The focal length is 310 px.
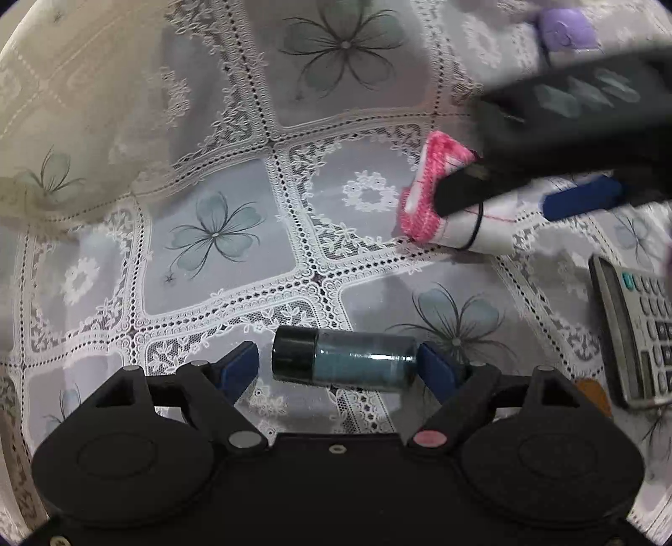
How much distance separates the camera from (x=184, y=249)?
0.677 feet

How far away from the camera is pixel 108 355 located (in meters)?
0.156

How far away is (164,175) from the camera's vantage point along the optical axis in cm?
20.2

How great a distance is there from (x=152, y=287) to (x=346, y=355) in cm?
14.5

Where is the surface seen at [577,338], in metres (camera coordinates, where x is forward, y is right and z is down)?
(0.160, 0.158, 0.042)

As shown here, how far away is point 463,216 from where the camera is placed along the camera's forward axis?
0.574 ft

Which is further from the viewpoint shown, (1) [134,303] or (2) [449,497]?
(1) [134,303]

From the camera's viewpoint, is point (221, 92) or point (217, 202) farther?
point (217, 202)

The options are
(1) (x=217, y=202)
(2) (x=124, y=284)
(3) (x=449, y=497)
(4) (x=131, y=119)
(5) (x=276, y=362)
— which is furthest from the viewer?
(1) (x=217, y=202)

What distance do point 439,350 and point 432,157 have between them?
0.363 ft

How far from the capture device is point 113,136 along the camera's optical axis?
161 millimetres

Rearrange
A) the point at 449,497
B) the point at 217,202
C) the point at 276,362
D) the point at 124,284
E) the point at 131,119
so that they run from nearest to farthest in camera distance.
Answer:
the point at 449,497, the point at 276,362, the point at 131,119, the point at 124,284, the point at 217,202

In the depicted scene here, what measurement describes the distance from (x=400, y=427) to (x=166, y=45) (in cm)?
25.4

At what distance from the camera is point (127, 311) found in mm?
176

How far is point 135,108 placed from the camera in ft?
0.505

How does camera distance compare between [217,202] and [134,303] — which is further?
[217,202]

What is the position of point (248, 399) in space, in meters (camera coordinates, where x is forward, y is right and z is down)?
(0.152, -0.048, 0.066)

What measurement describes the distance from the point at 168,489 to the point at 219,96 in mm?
208

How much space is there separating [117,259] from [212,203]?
0.294 ft

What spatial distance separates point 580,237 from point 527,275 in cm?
8.1

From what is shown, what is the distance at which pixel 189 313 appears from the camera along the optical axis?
0.179m

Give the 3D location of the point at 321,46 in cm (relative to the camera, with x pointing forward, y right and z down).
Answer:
(15.4, -1.1, -13.9)

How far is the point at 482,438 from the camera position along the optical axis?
5.5cm
